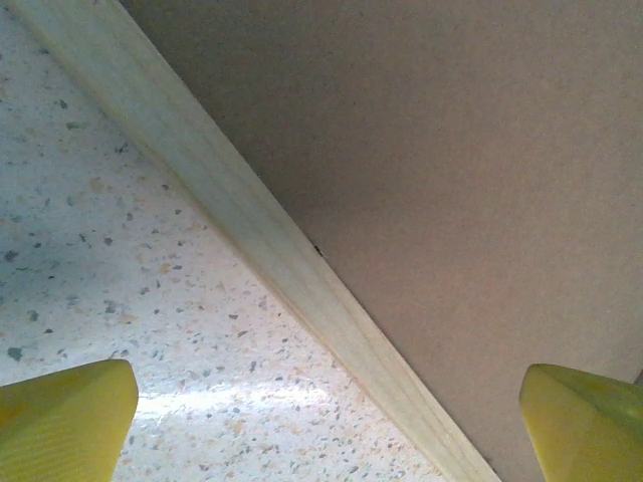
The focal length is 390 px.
Give me the fingertip distance to the brown backing board at (x=449, y=145). Answer in inches. 4.4
